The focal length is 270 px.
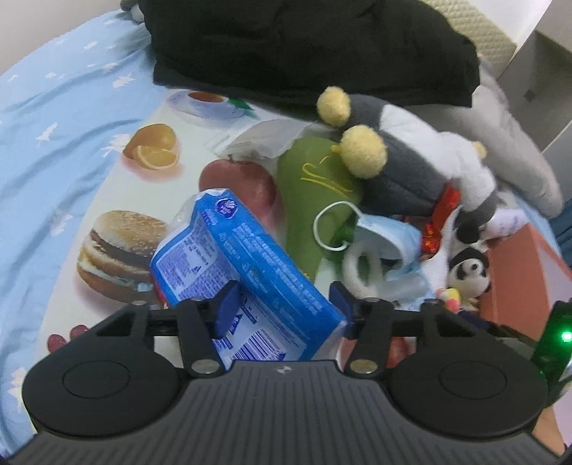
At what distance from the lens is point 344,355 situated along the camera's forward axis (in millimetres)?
220

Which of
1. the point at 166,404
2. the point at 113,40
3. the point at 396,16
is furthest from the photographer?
the point at 113,40

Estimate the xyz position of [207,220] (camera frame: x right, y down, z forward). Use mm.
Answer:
(-47, -3, 157)

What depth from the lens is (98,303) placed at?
17.2cm

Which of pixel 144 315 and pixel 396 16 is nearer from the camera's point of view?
pixel 144 315

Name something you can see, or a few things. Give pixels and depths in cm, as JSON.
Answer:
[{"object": "green pouch", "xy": [314, 182], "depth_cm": 25.3}, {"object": "food-print mat", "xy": [107, 186], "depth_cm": 22.8}, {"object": "blue tissue pack", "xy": [250, 264], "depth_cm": 13.9}, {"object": "penguin plush", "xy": [404, 171], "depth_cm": 24.5}, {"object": "black jacket", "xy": [304, 46], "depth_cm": 32.0}]

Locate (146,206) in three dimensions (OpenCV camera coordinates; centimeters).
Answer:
(-13.4, -1.7, 23.4)

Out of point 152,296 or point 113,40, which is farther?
point 113,40

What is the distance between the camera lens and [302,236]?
0.233 m

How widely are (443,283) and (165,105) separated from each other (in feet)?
1.452

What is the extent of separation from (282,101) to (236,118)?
0.080m

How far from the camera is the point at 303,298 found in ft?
0.411

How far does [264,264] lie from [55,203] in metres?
0.232

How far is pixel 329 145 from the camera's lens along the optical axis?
282 mm

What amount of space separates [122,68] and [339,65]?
35.4cm

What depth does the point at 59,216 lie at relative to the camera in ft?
0.625

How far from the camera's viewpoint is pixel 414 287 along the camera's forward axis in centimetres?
26.4

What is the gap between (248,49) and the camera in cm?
31.4
